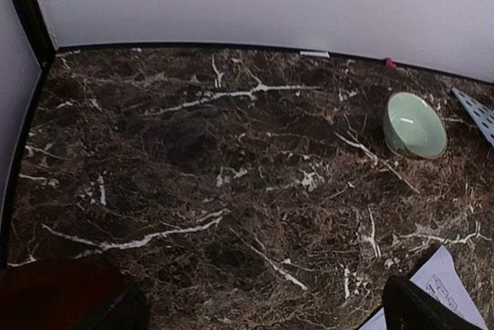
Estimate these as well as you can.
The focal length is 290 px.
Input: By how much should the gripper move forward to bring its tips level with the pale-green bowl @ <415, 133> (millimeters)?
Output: 342 mm
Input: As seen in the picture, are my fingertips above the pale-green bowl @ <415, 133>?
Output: No
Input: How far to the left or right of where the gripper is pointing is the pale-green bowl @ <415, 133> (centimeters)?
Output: Right: 25.0 cm
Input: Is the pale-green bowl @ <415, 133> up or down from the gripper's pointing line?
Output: Down
